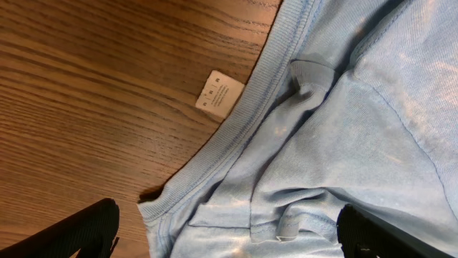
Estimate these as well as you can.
the cloth @ x=336, y=136 left/right of gripper = right
left-right and up-down from the gripper's centerline to the white label @ x=223, y=89 (centimetres; positive means right and down) = -0.3, -3.0
end effector advance needed to reach the cloth @ x=336, y=136 (centimetres) = 5.8
the white label @ x=223, y=89 forward separation from fingertips along the gripper's axis (centimetres) = 7.2
